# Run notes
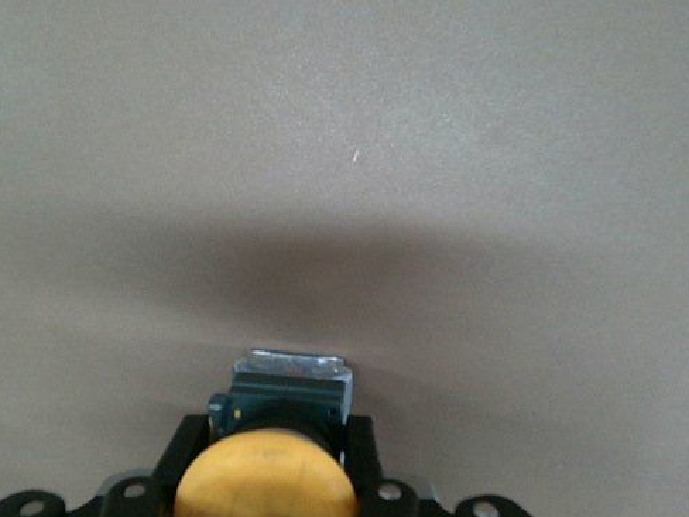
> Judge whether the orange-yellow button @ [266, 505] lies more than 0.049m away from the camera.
yes
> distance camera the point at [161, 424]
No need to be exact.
0.19m
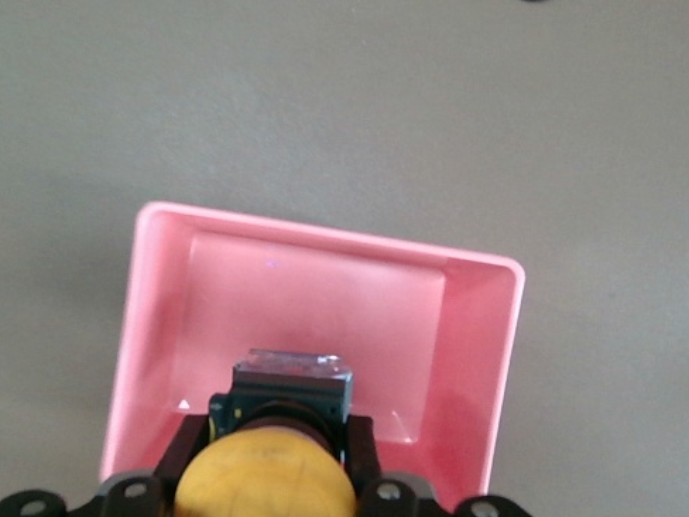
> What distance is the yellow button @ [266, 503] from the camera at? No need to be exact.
0.11m
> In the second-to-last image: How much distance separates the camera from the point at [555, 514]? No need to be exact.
0.19m
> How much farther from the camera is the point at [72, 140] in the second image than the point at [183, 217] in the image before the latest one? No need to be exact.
0.07m
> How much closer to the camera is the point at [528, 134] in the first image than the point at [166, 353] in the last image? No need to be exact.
0.07m
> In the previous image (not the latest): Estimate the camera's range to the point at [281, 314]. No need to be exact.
0.19m
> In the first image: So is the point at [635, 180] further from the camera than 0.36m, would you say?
no
